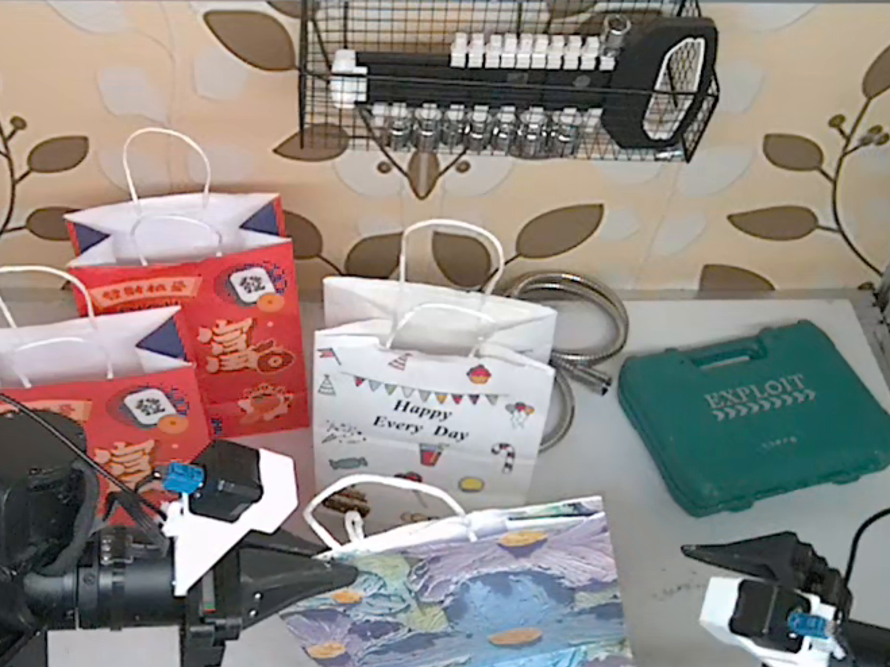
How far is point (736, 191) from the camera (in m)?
1.13
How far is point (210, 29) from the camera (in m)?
0.99
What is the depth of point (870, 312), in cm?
124.3
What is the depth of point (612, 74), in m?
0.84
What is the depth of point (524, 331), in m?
0.85
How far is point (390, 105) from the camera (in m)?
0.87
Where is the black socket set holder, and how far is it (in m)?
(635, 83), 0.849 m
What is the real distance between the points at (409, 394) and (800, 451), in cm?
44.1
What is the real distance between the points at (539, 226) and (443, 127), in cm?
32.7
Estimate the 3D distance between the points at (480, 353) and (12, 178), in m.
0.62
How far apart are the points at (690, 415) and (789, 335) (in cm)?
17.6
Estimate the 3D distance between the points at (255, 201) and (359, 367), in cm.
21.3
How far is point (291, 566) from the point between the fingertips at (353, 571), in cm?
4.7
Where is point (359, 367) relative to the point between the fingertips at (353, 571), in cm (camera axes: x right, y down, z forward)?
0.4, -12.8, 27.1
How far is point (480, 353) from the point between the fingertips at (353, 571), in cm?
30.5
